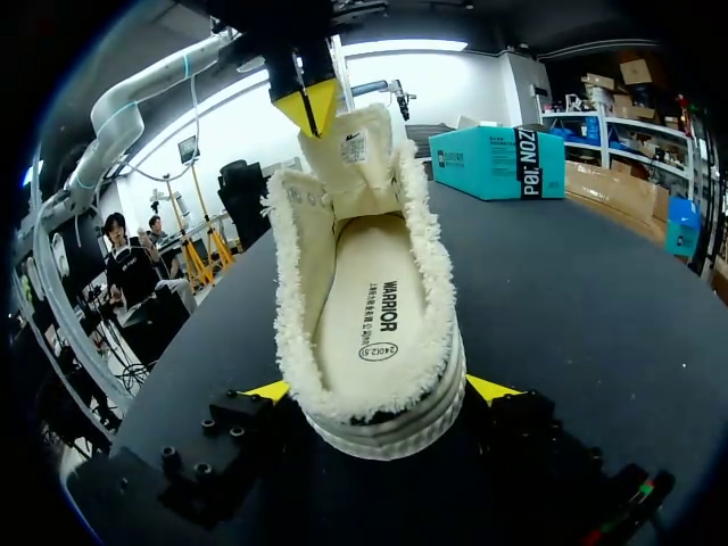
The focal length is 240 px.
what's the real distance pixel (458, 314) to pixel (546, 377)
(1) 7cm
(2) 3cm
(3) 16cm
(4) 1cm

(1)

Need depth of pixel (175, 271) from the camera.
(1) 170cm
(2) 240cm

(2)

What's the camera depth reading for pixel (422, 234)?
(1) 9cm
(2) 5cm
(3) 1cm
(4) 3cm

(1)

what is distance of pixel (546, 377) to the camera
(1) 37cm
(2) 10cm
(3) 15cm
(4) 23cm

(2)

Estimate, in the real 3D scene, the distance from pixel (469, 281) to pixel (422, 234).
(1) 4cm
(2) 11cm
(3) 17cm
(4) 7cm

(2)

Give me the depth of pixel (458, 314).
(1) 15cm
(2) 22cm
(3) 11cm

(1)

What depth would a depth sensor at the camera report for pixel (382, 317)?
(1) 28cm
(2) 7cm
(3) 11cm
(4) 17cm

(3)

